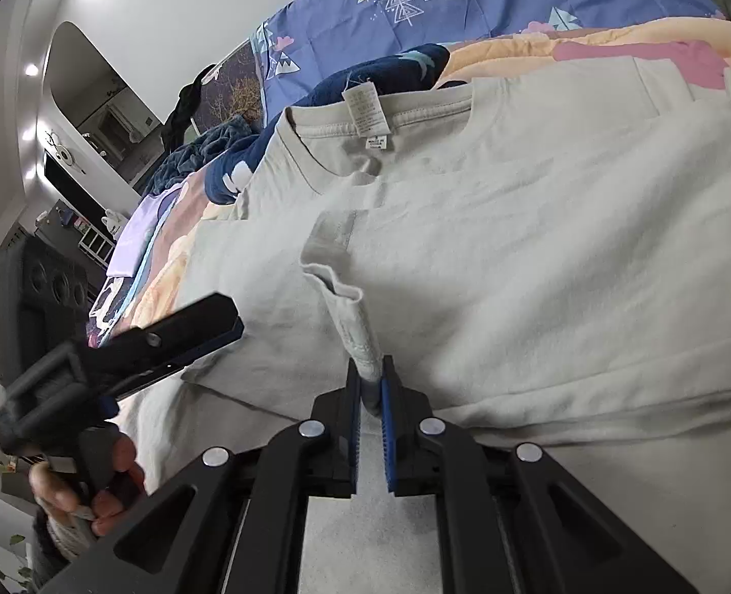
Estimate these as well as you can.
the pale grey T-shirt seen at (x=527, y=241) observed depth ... 11.4 centimetres
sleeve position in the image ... (x=359, y=328)
